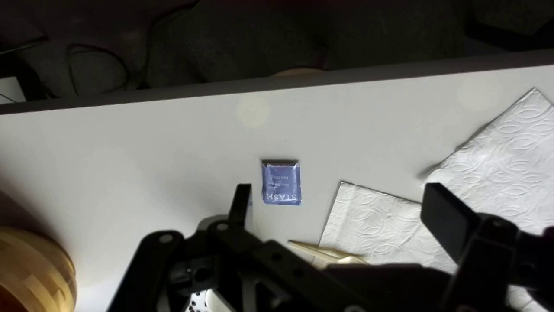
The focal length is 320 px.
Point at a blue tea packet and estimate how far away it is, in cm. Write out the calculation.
Location: (281, 184)
Edges: (262, 182), (300, 182)
Size in pixels = 300 - 262 = 38 px
Actual size ~ 6.0 cm
Distance = focal length * actual size / size in pixels = 320 * 6.0 / 38 = 50.5 cm
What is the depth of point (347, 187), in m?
0.483
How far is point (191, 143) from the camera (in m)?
0.505
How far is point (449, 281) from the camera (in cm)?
8.5
